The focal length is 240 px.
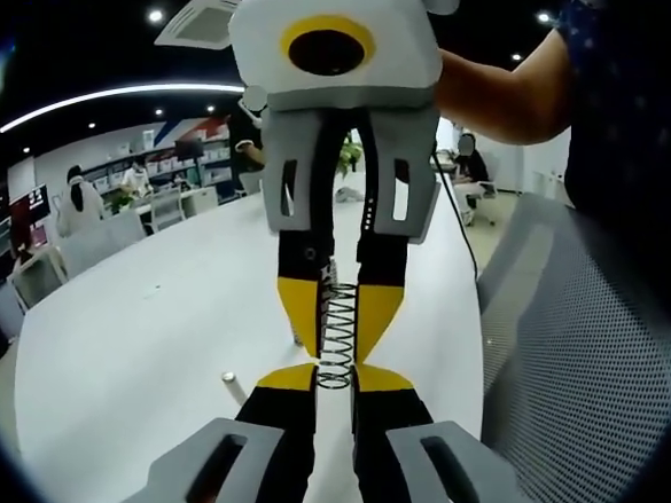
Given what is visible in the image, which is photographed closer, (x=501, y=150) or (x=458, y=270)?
(x=458, y=270)

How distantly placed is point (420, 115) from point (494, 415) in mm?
271

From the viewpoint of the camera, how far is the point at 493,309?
28.6cm

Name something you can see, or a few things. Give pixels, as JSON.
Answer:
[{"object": "mesh chair", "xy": [572, 347]}]

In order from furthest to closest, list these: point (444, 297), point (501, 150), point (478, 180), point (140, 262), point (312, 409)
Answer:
1. point (501, 150)
2. point (478, 180)
3. point (140, 262)
4. point (444, 297)
5. point (312, 409)

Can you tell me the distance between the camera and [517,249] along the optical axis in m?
0.273

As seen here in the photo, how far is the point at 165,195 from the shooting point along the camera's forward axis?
232.6cm

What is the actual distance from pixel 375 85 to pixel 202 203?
326.0cm

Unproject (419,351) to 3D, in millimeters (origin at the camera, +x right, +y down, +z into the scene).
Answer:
(92, 110, 240)

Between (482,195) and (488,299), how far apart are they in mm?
3225

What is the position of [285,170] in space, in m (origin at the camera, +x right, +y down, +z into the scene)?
(-0.024, -0.038, 0.109)

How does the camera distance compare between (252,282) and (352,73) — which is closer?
(352,73)

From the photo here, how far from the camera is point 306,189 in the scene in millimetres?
108

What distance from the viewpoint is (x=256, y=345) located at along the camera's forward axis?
271 millimetres

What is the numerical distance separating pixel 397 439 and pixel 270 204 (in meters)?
0.107

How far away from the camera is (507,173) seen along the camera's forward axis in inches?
153.07

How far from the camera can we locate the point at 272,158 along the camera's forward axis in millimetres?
108

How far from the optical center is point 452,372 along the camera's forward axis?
0.205 meters
